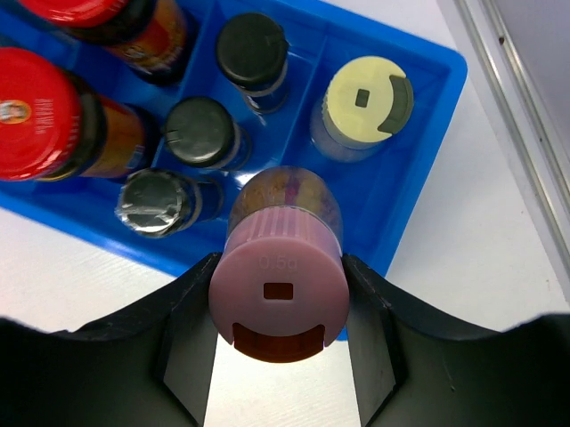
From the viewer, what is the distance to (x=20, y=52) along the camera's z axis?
17.0 cm

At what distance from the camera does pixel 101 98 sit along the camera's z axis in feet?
0.700

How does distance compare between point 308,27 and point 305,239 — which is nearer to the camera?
point 305,239

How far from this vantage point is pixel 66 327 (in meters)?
0.329

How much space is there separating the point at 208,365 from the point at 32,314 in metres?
0.302

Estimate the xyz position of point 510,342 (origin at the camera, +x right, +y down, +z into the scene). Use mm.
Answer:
(26, 14, 39)

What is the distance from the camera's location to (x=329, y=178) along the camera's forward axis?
302mm

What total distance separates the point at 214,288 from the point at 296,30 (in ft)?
0.667

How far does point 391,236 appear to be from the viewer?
22.4cm

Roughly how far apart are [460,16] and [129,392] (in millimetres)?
365

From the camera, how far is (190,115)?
197 mm

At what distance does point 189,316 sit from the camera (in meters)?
0.098

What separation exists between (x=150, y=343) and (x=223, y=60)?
0.543 ft

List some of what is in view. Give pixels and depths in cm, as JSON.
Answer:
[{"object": "cream-lidded jar", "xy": [365, 100], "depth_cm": 18.9}, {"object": "pink-lidded jar", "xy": [278, 294], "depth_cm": 11.2}, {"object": "metal strip", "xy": [521, 124], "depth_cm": 30.7}, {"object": "blue tray", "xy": [432, 80], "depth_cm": 23.7}]

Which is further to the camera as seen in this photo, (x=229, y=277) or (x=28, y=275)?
(x=28, y=275)

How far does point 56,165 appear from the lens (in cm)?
17.8

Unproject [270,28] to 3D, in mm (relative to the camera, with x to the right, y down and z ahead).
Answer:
(-6, -102, 192)

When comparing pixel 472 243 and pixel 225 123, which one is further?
pixel 472 243
